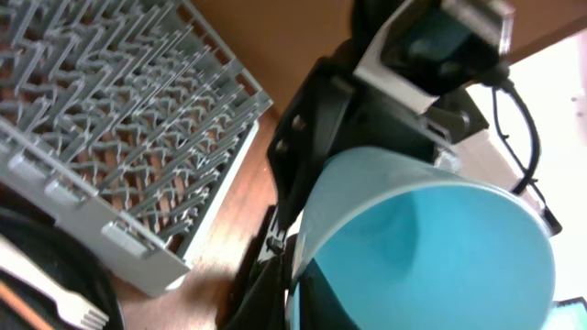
Tell me how far into the scene the spot at pixel (445, 77) sits, measured from the camera. No need to be exact. -> Approximately 16 centimeters
Between the spot at pixel (445, 77) and the spot at pixel (170, 240), how far is it? No need to be exact. -> Approximately 44 centimeters
What is the range offset of the spot at pixel (125, 236) behind the spot at pixel (433, 233)? No need to be exact. -> Approximately 22 centimeters
Find the distance between the spot at pixel (35, 210) and the camera. No need to be exact. -> Approximately 34 centimeters
Is the spot at pixel (170, 240) or the spot at pixel (459, 316) the nearer one? -> The spot at pixel (459, 316)
How far are the spot at pixel (433, 233) and the spot at pixel (459, 316) from each other? No need to be exact. -> Approximately 4 centimeters
Tell me the distance from the viewpoint to the spot at pixel (456, 306). No need to be exact. -> Approximately 13 centimeters
